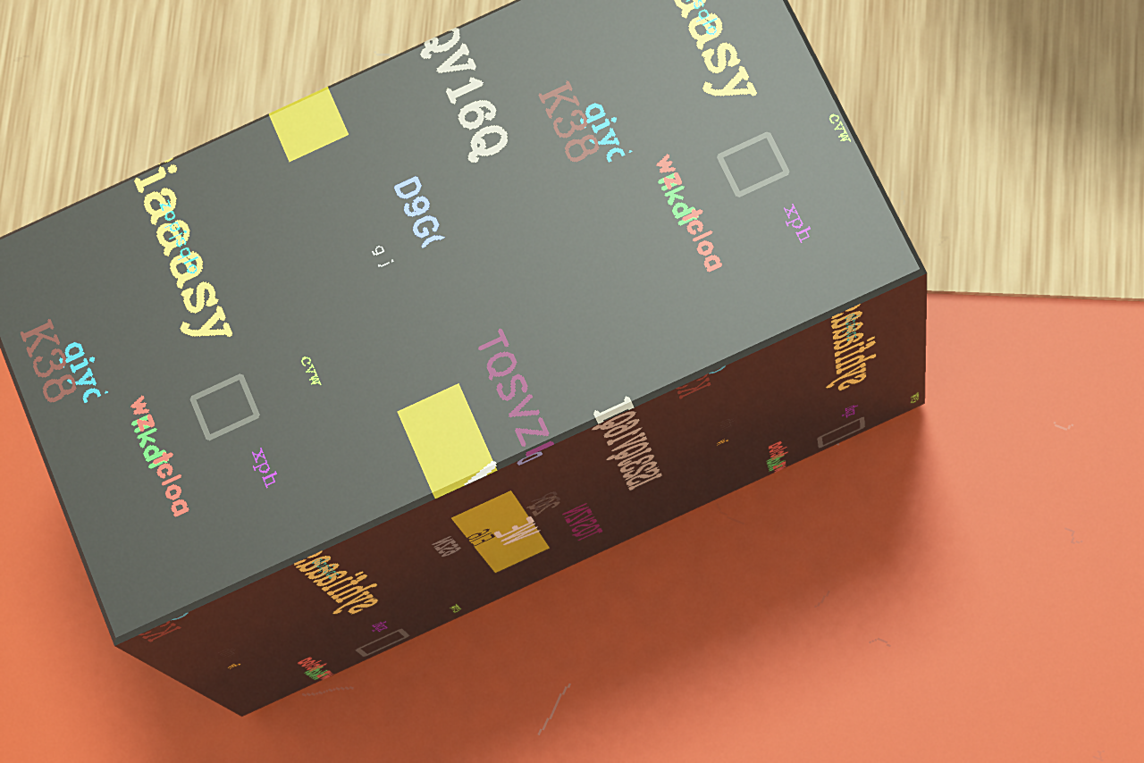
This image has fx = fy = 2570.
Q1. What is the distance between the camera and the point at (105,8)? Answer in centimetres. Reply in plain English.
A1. The depth is 48.1 cm.

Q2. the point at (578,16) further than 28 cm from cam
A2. Yes

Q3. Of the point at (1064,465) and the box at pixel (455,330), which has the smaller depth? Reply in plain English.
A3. Looks like the box at pixel (455,330).

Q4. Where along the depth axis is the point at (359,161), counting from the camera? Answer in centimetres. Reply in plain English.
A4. 38.5 cm.

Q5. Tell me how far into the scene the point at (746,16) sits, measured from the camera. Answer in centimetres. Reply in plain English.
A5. About 38.3 cm from the camera.

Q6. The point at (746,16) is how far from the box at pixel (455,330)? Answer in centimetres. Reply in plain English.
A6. Somewhere around 6.4 cm.

